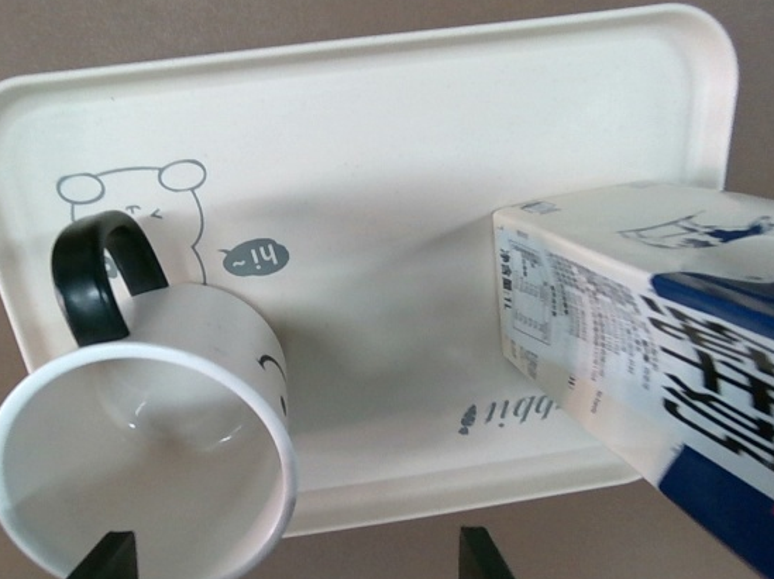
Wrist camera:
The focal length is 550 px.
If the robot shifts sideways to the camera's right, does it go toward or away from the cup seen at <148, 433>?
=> away from
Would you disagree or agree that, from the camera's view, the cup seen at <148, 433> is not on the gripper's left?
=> disagree
